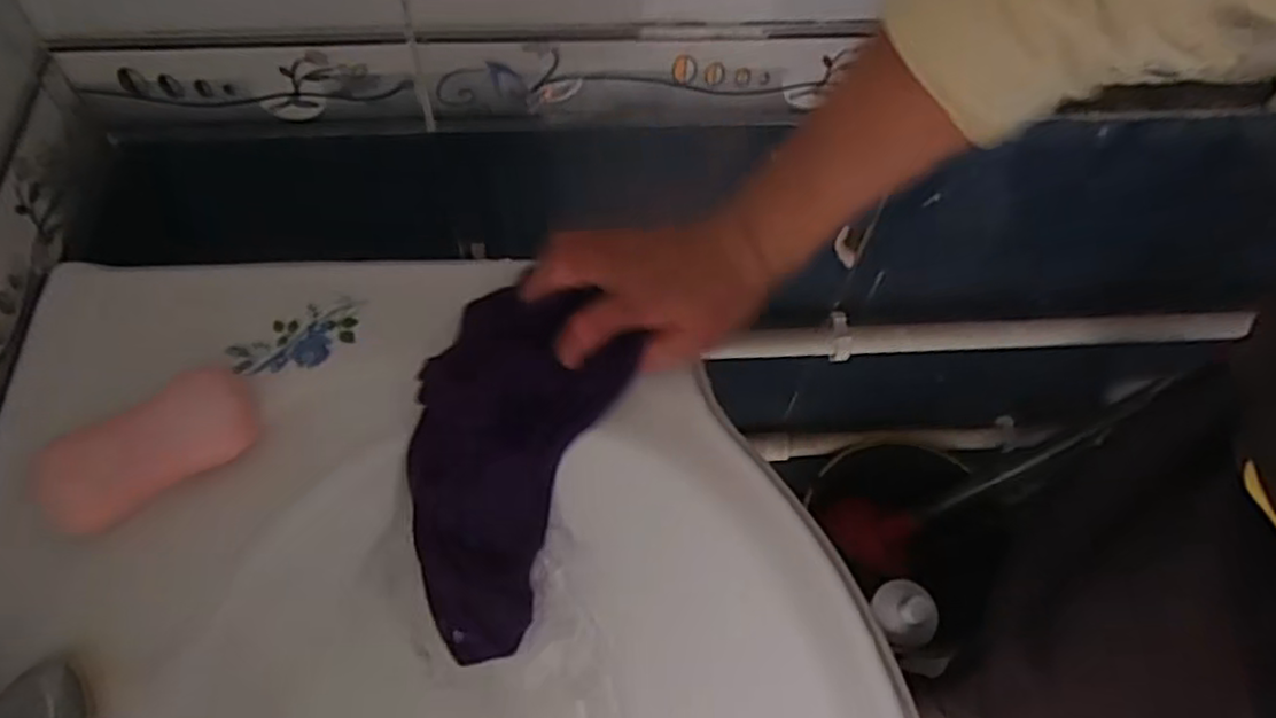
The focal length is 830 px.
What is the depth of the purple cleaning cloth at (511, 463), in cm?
41.7
